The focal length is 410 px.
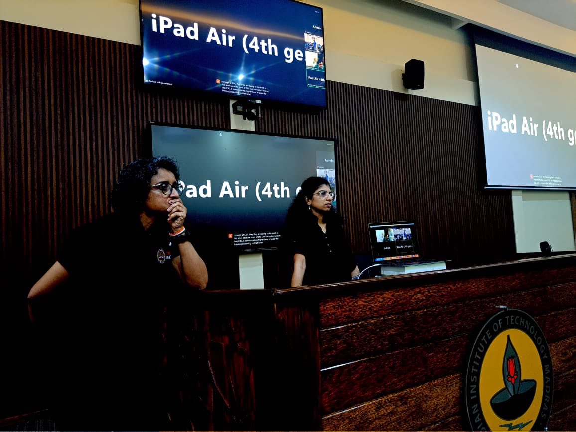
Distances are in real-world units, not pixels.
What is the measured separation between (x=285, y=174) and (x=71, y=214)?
156cm

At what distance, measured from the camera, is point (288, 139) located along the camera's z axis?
3367 millimetres

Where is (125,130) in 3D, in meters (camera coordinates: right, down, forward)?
(-1.11, -0.58, 2.83)

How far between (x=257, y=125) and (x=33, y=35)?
5.22ft

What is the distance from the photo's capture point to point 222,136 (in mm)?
3070

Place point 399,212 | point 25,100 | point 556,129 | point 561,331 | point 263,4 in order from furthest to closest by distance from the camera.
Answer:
point 556,129 > point 399,212 > point 263,4 > point 25,100 > point 561,331

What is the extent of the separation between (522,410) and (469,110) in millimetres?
3952

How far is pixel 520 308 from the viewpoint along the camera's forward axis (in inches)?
71.3

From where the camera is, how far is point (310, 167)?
344 cm

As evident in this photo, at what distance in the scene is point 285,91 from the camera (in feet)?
11.1

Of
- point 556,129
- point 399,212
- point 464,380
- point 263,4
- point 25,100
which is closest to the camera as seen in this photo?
point 464,380

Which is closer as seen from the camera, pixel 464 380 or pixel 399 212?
pixel 464 380

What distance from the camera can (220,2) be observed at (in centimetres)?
309

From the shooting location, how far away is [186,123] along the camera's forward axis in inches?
119

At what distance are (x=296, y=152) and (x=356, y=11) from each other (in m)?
1.76

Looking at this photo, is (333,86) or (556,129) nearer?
(333,86)

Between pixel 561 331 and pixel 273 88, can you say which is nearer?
pixel 561 331

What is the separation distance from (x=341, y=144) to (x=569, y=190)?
146 inches

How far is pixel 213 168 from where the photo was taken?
3010 mm

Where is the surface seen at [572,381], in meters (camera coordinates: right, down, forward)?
(1.35, 0.79, 1.96)

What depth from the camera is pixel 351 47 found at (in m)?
4.02

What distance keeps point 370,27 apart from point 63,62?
2.89 m

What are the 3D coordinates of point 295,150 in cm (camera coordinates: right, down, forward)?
(6, -54, 339)
